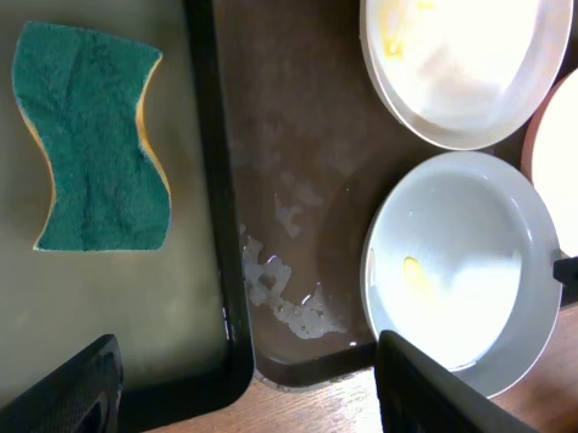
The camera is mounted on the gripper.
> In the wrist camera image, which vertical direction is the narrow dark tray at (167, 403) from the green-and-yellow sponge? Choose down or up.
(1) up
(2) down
2
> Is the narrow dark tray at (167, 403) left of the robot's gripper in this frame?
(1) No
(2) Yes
2
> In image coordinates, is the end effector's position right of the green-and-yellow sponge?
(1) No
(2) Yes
2
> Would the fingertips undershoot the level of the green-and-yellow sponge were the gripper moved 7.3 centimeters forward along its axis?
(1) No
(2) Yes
2
